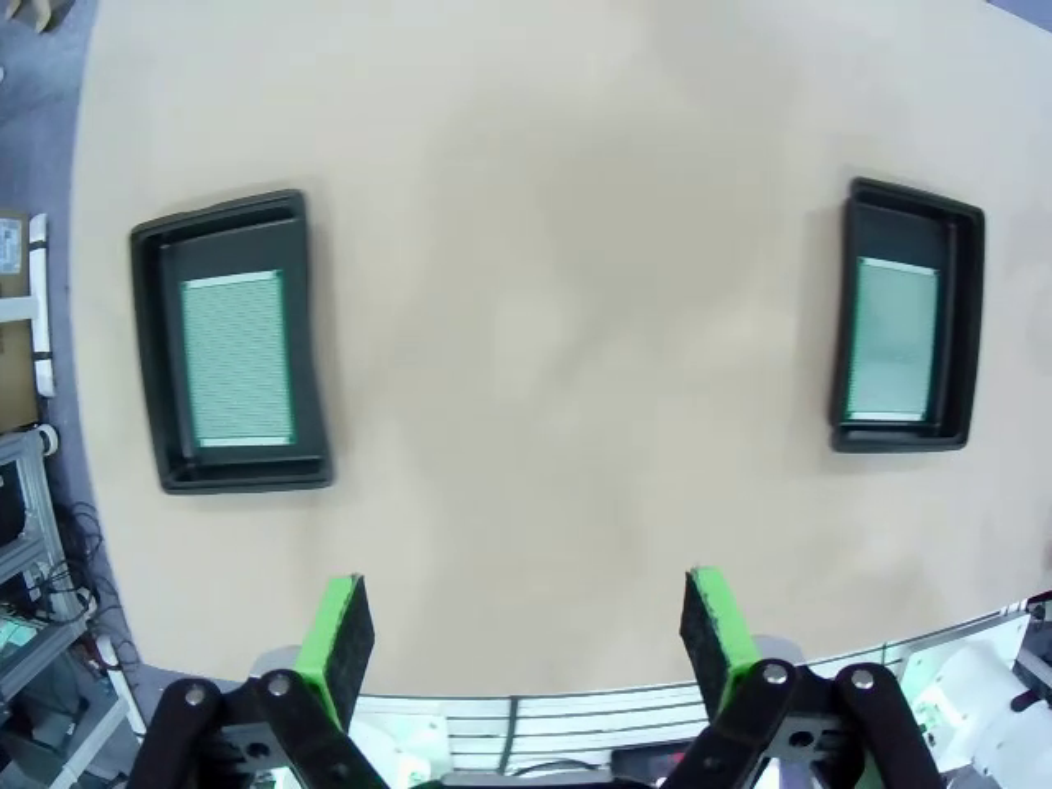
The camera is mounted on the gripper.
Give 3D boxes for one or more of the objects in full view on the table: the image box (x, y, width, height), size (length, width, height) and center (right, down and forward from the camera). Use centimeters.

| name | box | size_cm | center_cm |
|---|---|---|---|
| black plastic tray | [130, 191, 202, 304] | [19.3, 13.6, 3.0] | [-20.0, -3.1, 36.6] |
| black plastic tray | [830, 179, 155, 273] | [19.0, 14.4, 3.2] | [28.2, -5.6, 37.0] |

